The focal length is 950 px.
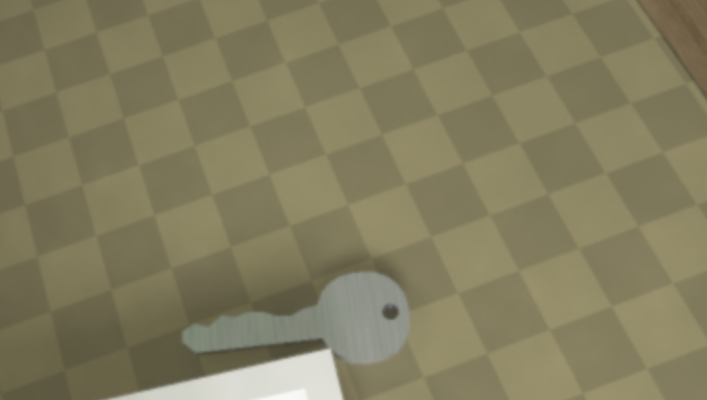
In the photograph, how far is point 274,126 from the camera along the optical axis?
255 mm

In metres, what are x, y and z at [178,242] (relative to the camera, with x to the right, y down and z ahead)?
(-0.045, 0.011, 0.241)

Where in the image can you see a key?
[326, 322]

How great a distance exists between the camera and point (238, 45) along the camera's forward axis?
0.267m

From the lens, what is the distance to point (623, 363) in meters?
0.226

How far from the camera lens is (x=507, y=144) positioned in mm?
252

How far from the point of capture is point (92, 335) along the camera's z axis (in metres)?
0.230

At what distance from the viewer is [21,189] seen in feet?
0.815

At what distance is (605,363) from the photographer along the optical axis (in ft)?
0.742

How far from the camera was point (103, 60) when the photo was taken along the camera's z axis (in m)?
0.266
